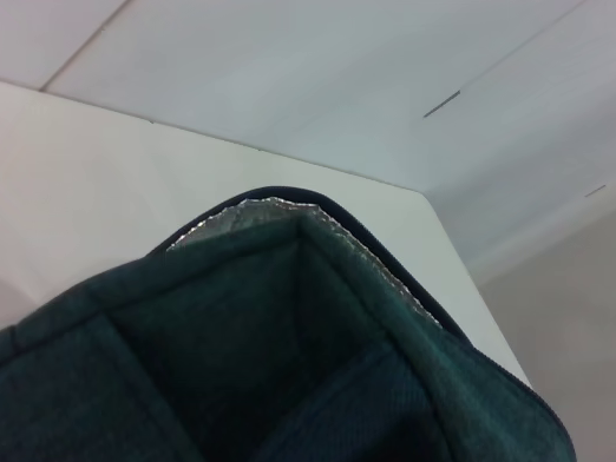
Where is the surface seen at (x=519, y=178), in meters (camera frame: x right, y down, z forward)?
(0.302, -0.075, 1.025)

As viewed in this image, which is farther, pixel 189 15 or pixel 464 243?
pixel 464 243

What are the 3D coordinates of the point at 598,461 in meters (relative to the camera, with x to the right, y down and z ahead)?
(0.584, 0.464, 1.440)

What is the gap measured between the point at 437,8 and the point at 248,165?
0.197 m

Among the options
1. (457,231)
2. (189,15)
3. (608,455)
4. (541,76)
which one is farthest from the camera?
(608,455)

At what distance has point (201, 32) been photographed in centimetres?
45.7

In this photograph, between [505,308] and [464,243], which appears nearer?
[464,243]

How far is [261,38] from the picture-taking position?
486mm

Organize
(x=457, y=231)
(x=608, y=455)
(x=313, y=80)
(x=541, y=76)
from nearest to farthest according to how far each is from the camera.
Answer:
(x=313, y=80) → (x=541, y=76) → (x=457, y=231) → (x=608, y=455)

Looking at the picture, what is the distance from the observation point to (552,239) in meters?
1.465

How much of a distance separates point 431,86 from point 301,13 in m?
0.210

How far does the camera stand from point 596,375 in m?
1.453

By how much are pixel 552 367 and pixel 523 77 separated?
94.9 centimetres

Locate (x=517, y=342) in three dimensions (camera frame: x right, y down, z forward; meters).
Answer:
(0.449, 0.240, 1.537)

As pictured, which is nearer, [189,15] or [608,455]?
[189,15]

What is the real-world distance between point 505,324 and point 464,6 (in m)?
1.116

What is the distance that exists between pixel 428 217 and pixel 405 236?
0.108m

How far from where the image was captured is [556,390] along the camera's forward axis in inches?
58.65

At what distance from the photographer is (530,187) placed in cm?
109.1

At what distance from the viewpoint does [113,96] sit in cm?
48.6

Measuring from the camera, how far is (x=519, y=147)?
0.907 m

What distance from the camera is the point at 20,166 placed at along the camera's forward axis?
0.409 metres

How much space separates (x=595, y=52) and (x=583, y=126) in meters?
0.215
